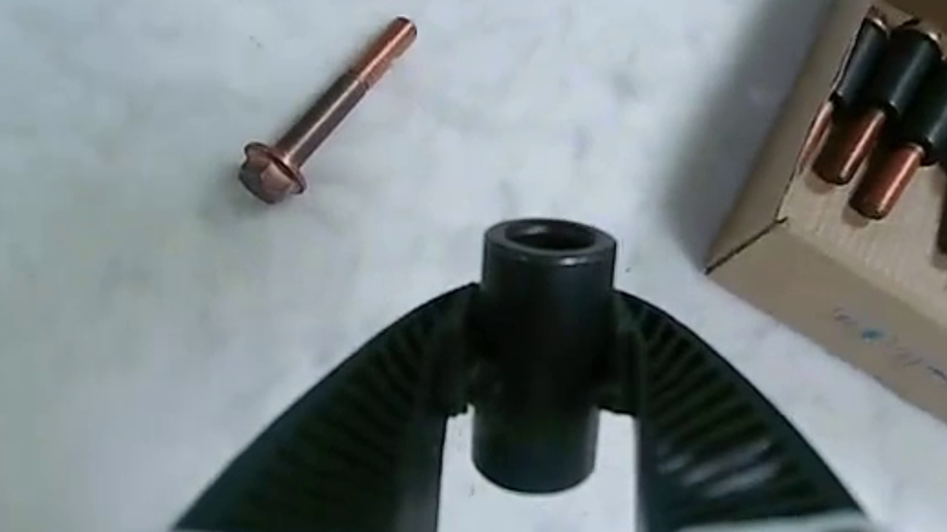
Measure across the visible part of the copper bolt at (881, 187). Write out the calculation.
Real size ≈ 3.0 cm
Edges: (863, 215), (909, 145)
Size in pixels = √((909 − 863)² + (215 − 145)²) = 84 px
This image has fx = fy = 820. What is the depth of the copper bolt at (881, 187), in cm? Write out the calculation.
Distance from the camera = focal length × real size / size in pixels = 820 × 3.0 / 84 = 29.3 cm
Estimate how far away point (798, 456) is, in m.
0.093
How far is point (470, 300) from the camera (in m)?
0.129
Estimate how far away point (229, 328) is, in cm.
23.0
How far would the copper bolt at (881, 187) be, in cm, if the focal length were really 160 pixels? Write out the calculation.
Distance from the camera = focal length × real size / size in pixels = 160 × 3.0 / 84 = 5.7 cm
